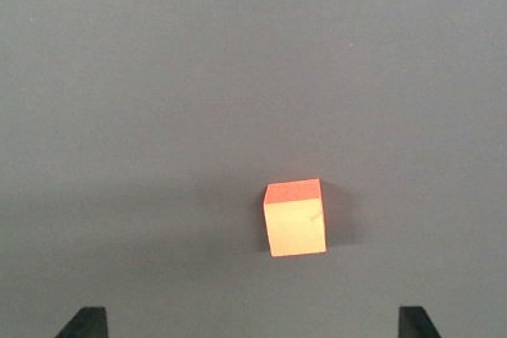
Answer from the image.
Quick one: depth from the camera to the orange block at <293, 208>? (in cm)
Approx. 52.2 centimetres.

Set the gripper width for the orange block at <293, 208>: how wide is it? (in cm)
Approx. 6.1 centimetres.

